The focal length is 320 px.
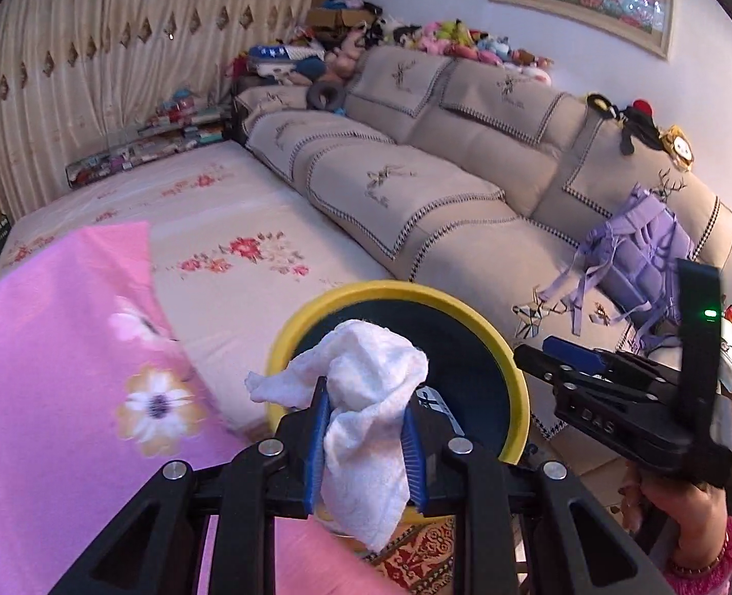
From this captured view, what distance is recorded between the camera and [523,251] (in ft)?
2.72

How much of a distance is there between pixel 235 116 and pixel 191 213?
105.3cm

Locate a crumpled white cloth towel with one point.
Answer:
[363, 409]

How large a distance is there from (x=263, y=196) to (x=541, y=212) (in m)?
1.23

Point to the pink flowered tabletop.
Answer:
[44,384]

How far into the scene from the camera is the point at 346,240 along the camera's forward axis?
1.21 meters

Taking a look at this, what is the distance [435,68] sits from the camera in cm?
130.7

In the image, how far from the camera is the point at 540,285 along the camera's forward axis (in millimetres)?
729

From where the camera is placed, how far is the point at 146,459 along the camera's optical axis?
0.430 feet

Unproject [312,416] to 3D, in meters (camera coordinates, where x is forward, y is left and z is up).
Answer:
(0.092, 0.016, -0.037)

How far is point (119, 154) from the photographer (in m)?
1.56

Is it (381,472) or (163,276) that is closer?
(381,472)

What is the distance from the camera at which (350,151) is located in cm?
116.7

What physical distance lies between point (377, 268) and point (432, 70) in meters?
1.16

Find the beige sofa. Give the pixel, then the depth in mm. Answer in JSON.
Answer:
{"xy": [414, 189], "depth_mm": 963}

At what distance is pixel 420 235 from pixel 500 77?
966 millimetres

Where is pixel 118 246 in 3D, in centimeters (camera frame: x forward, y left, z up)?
(25.1, 25.6, 5.7)

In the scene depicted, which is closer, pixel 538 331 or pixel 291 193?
pixel 538 331

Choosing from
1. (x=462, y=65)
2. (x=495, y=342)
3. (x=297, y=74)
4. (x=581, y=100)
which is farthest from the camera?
(x=297, y=74)

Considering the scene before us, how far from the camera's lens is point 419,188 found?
964 mm
